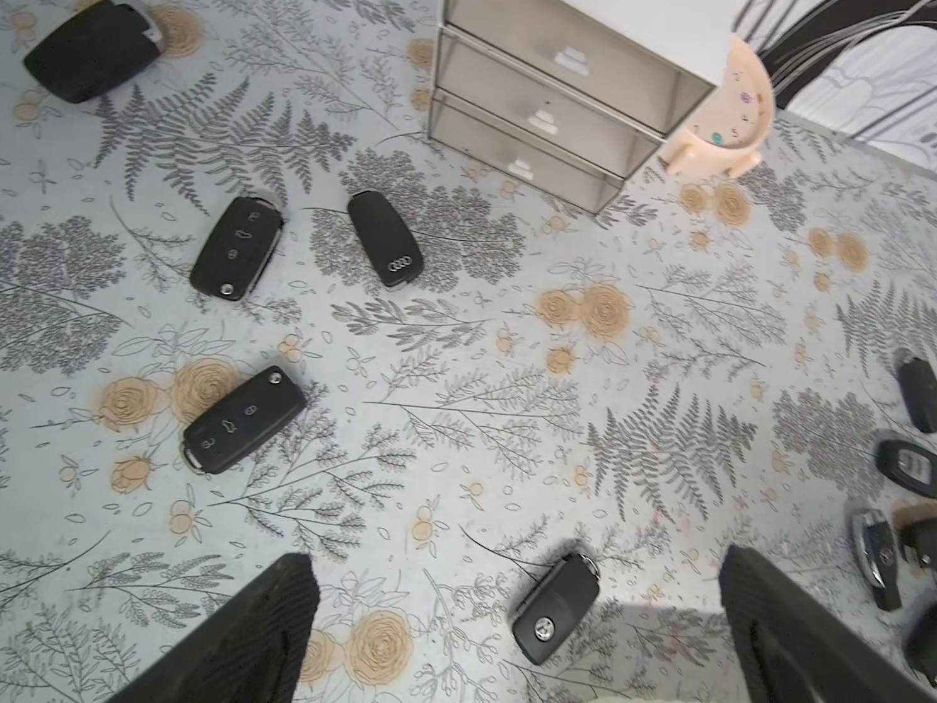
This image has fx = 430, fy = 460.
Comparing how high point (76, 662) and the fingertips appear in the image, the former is lower.
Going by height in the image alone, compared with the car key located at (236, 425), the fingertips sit lower.
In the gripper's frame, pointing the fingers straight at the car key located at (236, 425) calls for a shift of 6 inches to the left and 3 inches down.
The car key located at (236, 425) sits 9 inches from the gripper's fingertips.
